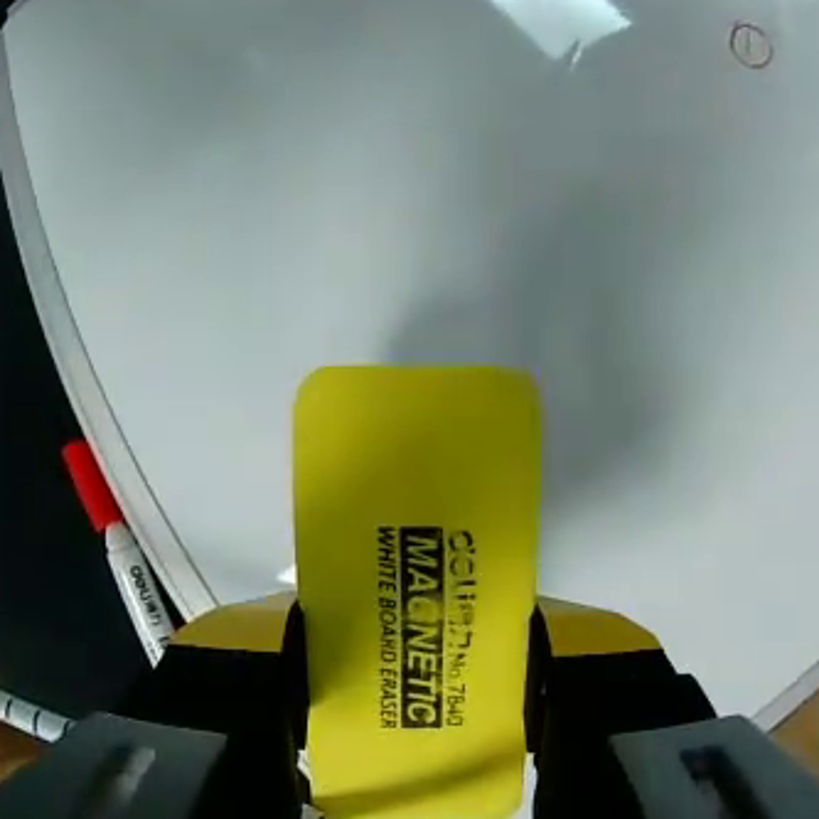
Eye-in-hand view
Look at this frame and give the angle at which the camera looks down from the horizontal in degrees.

86 degrees.

